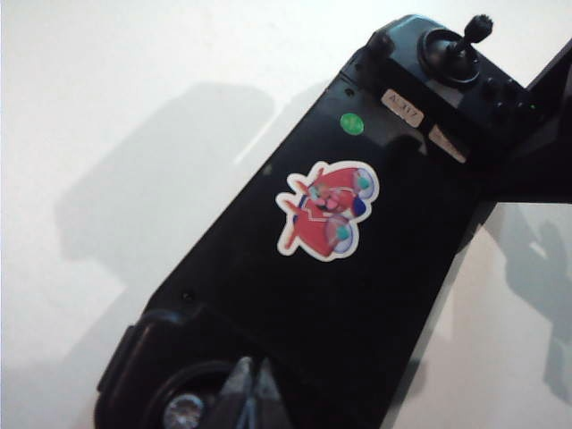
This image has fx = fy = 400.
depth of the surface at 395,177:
163 mm
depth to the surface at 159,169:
158 mm
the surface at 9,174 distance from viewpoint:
139 mm
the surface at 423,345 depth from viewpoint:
177 mm
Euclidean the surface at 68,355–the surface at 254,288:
63 mm
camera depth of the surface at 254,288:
128 mm
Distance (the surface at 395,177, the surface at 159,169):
93 mm
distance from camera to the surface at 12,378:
122 mm
